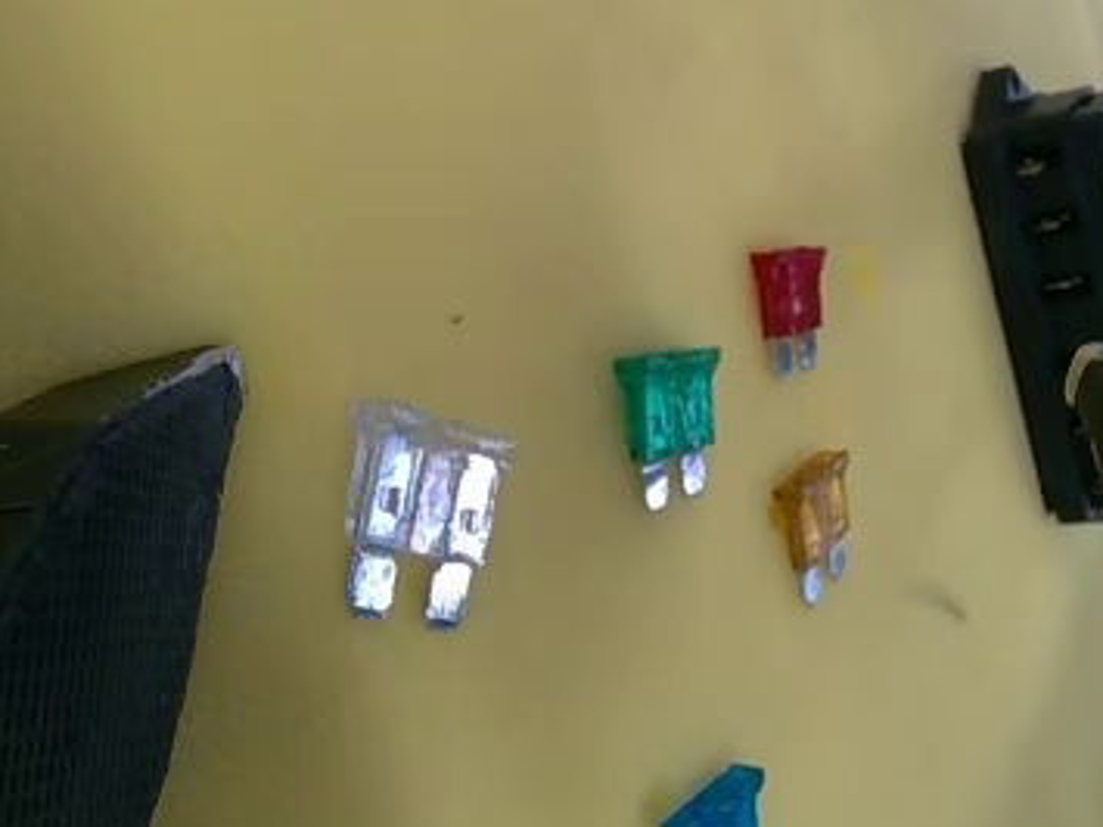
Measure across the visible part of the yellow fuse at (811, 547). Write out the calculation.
Physical size ≈ 2.1 cm
Edge pixels: (807, 459), (815, 602)
Apparent size = √((815 − 807)² + (602 − 459)²) = 143 px
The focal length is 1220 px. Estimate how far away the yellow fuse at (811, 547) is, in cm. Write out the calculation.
Distance = focal length × physical size / apparent size = 1220 × 2.1 / 143 = 17.9 cm
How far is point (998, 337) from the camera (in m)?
0.276
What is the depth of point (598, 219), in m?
0.147
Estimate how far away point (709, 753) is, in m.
0.150
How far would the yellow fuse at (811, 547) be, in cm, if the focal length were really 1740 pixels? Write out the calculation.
Distance = focal length × physical size / apparent size = 1740 × 2.1 / 143 = 25.6 cm
